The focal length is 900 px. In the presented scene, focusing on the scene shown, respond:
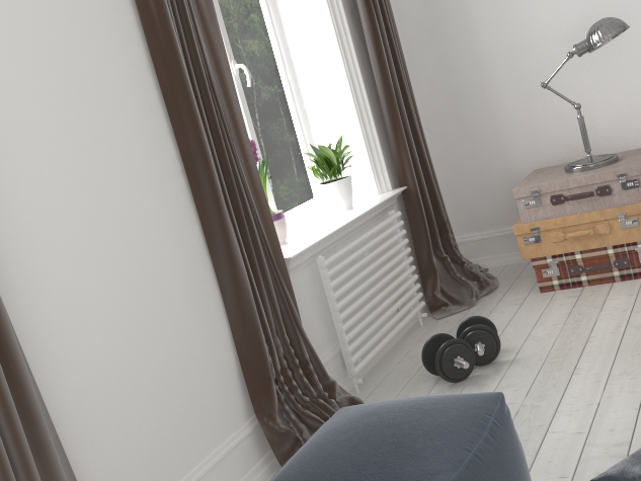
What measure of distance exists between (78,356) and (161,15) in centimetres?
119

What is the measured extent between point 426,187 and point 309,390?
182cm

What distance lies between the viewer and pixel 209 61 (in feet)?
10.8

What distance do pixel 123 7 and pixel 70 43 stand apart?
32 cm

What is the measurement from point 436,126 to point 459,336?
1782 millimetres

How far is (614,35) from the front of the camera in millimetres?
4329

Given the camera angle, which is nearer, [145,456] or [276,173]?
[145,456]

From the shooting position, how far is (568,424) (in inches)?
117

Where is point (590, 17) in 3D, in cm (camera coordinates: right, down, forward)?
(145, -120, 472)

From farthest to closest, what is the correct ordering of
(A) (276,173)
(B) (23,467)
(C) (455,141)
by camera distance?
(C) (455,141)
(A) (276,173)
(B) (23,467)

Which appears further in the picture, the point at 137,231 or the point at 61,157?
the point at 137,231

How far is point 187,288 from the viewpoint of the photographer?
121 inches

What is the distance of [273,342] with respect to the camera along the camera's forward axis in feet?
11.0

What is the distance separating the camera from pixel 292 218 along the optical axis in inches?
174

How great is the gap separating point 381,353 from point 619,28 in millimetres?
1900

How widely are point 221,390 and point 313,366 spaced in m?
0.46

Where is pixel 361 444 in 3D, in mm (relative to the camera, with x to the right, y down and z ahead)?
(100, 498, 2226)

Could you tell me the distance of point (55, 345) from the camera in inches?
99.3

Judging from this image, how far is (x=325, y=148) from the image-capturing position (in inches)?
171

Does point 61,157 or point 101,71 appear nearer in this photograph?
point 61,157

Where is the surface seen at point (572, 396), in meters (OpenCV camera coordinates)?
(0.89, 0.55, 3.17)

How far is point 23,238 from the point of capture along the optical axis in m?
2.48

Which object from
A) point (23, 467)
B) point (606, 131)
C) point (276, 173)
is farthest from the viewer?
point (606, 131)
